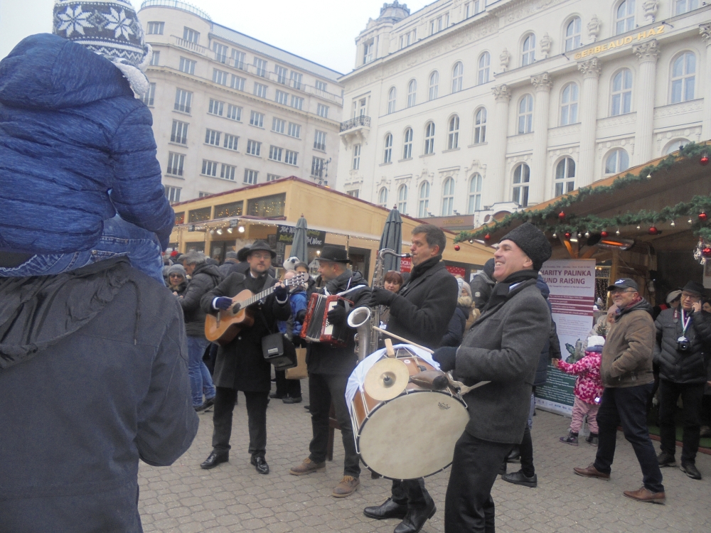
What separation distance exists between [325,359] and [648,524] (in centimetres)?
318

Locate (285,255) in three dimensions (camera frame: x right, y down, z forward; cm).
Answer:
(-208, -33, 1434)

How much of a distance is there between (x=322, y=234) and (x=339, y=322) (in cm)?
1048

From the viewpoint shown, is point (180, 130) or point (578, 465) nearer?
point (578, 465)

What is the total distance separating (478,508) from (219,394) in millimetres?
2933

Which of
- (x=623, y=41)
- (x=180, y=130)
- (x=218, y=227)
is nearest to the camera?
(x=218, y=227)

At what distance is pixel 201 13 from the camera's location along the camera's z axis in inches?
1940

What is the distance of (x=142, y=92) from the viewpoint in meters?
1.44

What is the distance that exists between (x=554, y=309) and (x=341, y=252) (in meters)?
4.93

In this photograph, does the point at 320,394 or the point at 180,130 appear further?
the point at 180,130

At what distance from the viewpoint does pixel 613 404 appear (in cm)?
507

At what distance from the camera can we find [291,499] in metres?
4.12

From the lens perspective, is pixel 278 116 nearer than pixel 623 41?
No

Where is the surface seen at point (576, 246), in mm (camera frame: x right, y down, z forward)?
(3724, -330, 8133)

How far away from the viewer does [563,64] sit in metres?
25.1

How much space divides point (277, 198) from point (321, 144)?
42.1m

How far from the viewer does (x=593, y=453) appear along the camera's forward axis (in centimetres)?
621

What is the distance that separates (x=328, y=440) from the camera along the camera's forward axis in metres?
4.93

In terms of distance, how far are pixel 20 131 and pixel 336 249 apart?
12.6 feet

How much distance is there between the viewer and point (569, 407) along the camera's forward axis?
7.62 meters

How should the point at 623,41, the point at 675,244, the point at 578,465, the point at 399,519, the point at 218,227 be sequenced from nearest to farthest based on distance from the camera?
the point at 399,519 < the point at 578,465 < the point at 675,244 < the point at 218,227 < the point at 623,41

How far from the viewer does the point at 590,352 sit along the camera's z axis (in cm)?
664

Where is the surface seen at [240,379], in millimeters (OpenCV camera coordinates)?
(-1110, 1096, 4660)
